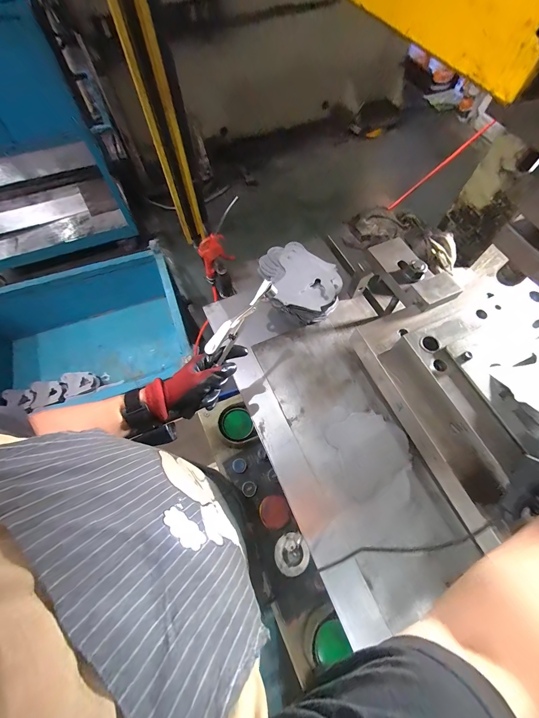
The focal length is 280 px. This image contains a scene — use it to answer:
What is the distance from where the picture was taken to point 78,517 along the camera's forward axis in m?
0.207

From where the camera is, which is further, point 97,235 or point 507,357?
point 97,235

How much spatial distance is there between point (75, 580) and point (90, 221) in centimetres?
247.1

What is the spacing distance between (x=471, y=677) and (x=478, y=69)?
384 mm

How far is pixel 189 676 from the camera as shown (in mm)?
171

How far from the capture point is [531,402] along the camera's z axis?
37.0 centimetres

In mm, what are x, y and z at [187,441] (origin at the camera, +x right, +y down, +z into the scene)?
(-183, 184, 620)

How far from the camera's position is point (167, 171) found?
0.586 meters

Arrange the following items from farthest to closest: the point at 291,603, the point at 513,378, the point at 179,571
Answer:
the point at 291,603
the point at 513,378
the point at 179,571

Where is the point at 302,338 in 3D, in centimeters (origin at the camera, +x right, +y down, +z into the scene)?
(7.9, -4.8, 65.5)

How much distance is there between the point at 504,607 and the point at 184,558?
0.256m

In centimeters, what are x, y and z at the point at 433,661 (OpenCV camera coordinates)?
(11.9, 22.1, 20.2)

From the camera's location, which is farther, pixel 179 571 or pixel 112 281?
pixel 112 281

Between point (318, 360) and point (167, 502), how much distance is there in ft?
1.443

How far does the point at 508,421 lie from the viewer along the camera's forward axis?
15.31 inches

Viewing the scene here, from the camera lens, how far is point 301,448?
0.556 m

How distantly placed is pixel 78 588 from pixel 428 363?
0.455m

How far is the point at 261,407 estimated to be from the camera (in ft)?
1.919

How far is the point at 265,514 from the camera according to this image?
1.807 feet

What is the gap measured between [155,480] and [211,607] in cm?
11.9

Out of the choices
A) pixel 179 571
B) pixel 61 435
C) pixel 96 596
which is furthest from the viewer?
pixel 61 435

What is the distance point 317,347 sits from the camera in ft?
2.097

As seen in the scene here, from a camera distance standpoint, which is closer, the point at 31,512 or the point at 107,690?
the point at 107,690
